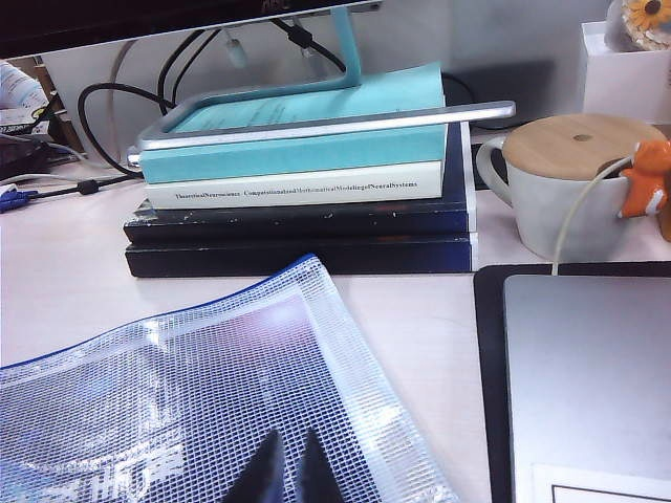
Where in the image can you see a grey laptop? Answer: <588, 388>
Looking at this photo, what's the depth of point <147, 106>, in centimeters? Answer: Roughly 62.7 centimeters
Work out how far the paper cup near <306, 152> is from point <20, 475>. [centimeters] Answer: Not in the image
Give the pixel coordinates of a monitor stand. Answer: <314, 129>
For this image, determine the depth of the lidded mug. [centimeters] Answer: Roughly 30.5 centimeters
